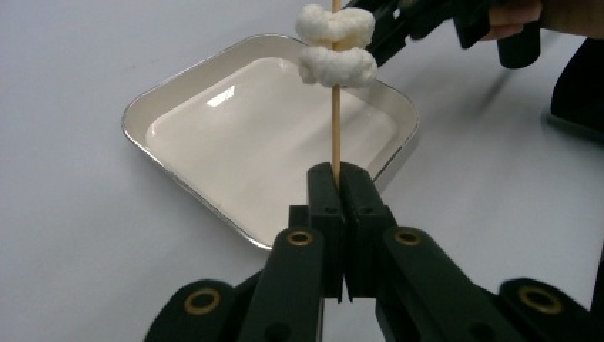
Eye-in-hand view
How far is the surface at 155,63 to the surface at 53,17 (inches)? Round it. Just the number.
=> 5
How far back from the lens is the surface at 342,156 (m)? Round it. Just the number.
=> 0.20
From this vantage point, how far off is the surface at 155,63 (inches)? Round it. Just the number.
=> 10
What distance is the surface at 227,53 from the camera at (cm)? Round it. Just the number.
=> 24
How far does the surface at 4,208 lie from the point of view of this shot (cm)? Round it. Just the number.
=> 16
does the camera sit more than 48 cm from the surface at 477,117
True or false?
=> False.
